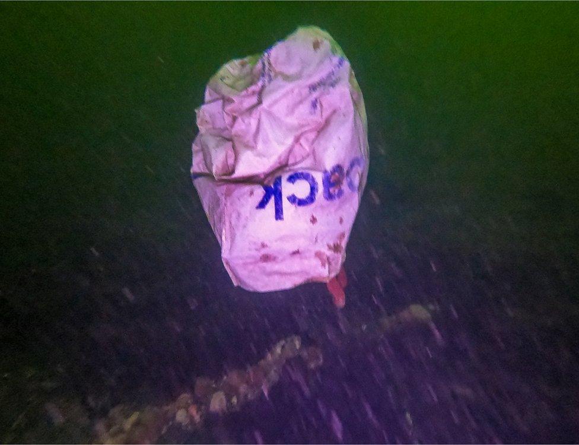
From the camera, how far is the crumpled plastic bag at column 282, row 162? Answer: 72 cm
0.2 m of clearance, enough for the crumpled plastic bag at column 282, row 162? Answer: no
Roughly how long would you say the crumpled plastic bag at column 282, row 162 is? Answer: 36 cm
